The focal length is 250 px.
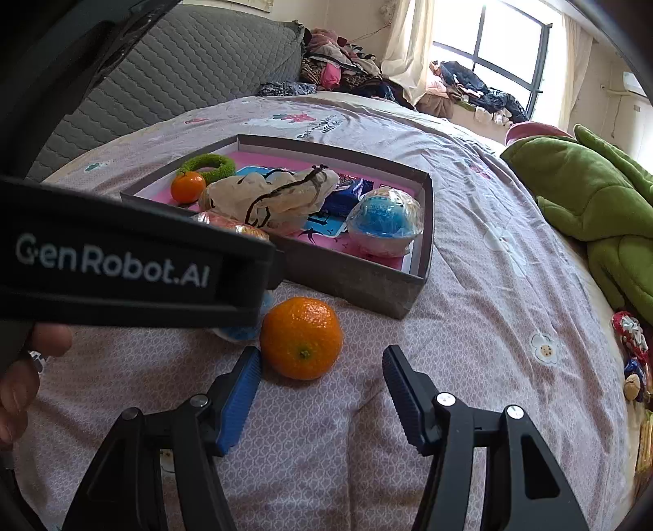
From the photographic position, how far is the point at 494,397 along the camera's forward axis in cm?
11.7

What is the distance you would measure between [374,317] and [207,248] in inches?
5.08

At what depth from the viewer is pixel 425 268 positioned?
0.150 m

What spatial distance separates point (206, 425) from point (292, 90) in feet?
4.743

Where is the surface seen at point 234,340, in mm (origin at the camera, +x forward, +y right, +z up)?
(124, -47, -29)

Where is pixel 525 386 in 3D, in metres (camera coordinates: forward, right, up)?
(0.122, 0.139, -0.069)

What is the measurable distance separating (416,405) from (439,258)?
16.4cm

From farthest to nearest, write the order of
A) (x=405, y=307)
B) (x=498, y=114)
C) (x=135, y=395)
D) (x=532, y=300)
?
(x=498, y=114) → (x=532, y=300) → (x=405, y=307) → (x=135, y=395)

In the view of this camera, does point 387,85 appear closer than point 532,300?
No

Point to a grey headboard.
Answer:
(184, 61)

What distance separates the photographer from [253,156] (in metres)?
0.332

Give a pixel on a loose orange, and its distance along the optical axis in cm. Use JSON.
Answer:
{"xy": [302, 337], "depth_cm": 10.6}

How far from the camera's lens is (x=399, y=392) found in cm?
9.1

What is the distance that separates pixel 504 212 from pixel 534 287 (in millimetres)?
185

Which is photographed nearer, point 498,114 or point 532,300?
point 532,300

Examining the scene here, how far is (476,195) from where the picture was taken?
335mm

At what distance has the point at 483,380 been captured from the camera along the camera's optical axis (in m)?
0.126

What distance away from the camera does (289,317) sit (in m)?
0.110

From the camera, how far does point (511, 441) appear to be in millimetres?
48
